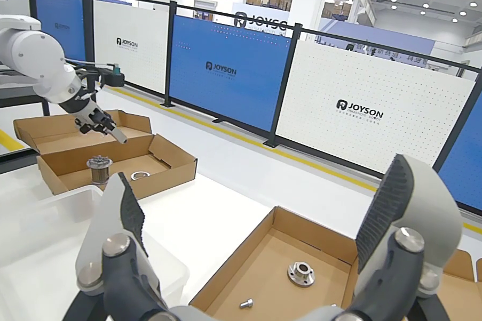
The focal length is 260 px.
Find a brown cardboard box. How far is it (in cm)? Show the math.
Location: (64, 152)
Opposite edges: (37, 150), (195, 158)
Span in pixels = sqrt((195 - 37)**2 + (158 - 150)**2) = 158 px
Actual span ~ 41.6 cm
Distance = focal length * actual span / span in pixels = 260 * 41.6 / 158 = 68.5 cm
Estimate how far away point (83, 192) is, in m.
0.471
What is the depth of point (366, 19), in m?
5.441
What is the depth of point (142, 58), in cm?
204.1
